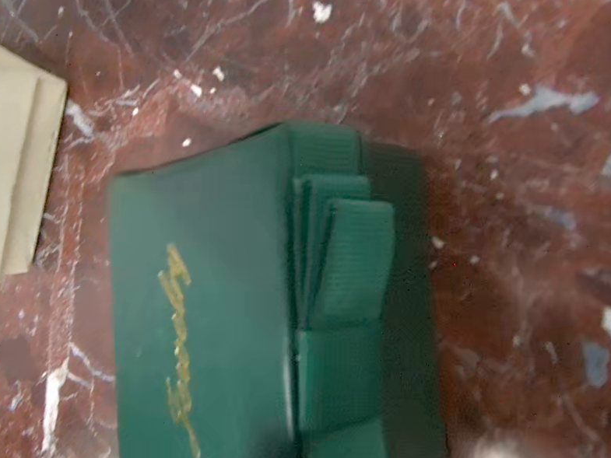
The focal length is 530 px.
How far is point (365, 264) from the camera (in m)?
0.093
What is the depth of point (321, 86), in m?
0.152
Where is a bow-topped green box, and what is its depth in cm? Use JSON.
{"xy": [271, 239], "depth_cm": 9.4}
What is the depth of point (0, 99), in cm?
20.1
